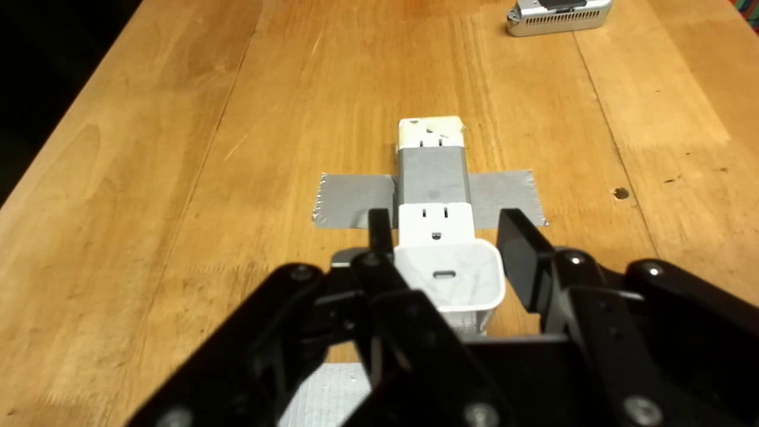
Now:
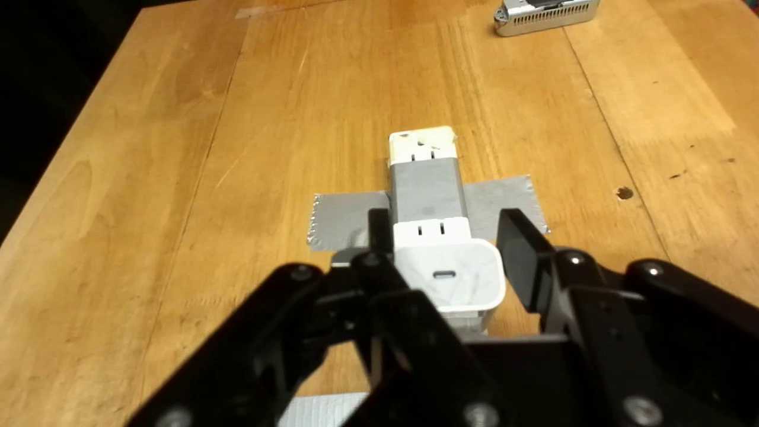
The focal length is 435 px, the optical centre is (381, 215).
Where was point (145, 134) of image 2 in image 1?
[155, 103]
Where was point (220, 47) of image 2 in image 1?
[234, 24]
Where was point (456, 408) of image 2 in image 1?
on the gripper
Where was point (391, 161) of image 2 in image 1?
[400, 146]
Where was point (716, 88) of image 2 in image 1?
[715, 101]
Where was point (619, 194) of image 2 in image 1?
[615, 194]
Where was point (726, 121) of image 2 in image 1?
[721, 132]
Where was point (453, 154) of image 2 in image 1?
[460, 143]
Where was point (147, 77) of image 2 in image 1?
[159, 48]
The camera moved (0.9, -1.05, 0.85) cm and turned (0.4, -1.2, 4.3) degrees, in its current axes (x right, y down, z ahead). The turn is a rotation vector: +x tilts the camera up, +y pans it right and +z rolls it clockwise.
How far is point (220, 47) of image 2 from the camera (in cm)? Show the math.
Match in image 1: (234, 24)
Lens distortion: small
Corrected for the turn = (234, 24) rotated by (-0.4, 1.2, -4.3) degrees = (231, 40)
Parallax in x = 231 − 220 = 11 px
Pixels from centre = 231 − 381 = -150 px
Depth = (focal length × move right − pixels from centre × move ahead) ÷ parallax = (435 × 0.9 − (-150) × 0.85) ÷ 11 = (391.5 − (-127.5)) ÷ 11 = 519 ÷ 11 = 47.2 cm
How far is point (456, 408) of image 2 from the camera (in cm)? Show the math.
Match in image 1: it moves with the camera, so can't triangulate
Depth ≈ 6.8 cm
